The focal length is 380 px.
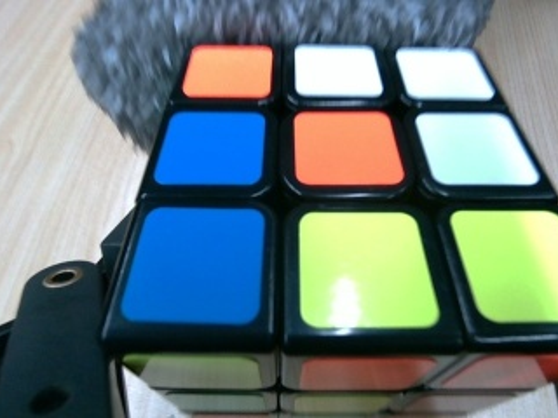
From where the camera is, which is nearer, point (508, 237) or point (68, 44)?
point (508, 237)

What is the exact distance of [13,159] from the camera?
0.246 meters

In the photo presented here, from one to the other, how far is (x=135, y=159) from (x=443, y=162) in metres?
0.197

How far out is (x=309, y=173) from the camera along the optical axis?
0.215ft

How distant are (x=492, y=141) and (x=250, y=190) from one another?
0.149 feet

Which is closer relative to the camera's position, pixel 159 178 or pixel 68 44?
pixel 159 178

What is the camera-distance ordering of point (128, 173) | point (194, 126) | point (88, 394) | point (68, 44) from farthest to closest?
point (68, 44)
point (128, 173)
point (194, 126)
point (88, 394)

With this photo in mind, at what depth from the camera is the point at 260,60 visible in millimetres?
80

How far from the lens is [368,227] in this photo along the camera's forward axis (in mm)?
60

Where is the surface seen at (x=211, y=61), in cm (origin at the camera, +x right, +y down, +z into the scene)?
(-1.4, -3.1, 8.0)

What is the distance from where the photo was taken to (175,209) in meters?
0.062

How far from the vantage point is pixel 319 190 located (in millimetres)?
63

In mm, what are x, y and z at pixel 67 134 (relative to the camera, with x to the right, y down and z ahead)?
(-135, -47, 247)

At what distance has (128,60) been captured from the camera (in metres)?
0.092

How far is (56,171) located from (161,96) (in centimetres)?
17.6

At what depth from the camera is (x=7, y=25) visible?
1.081 feet

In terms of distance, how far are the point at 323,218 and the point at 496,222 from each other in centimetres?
2.8

